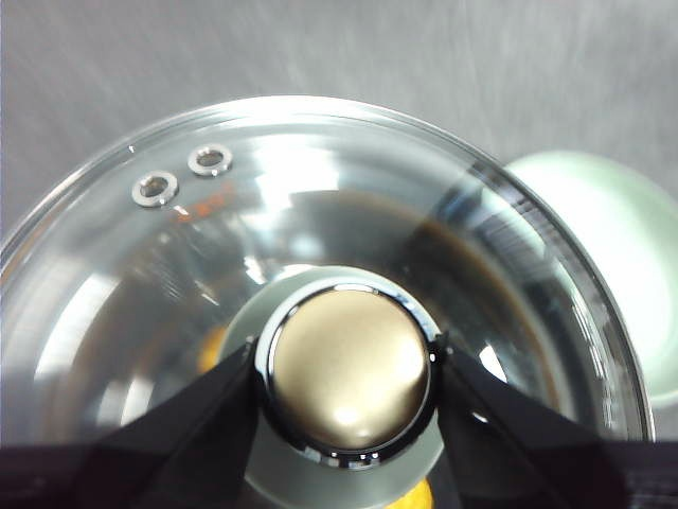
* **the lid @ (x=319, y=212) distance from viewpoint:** 7.6 in
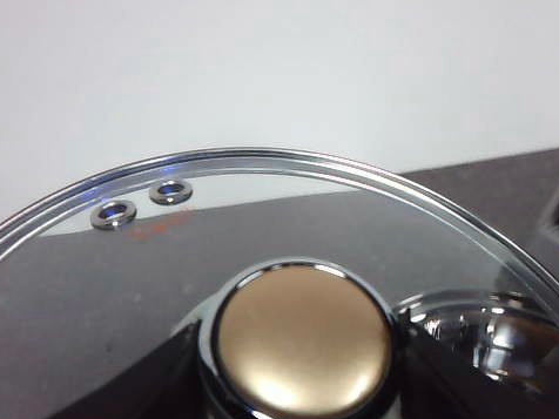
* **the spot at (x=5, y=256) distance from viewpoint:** 7.4 in
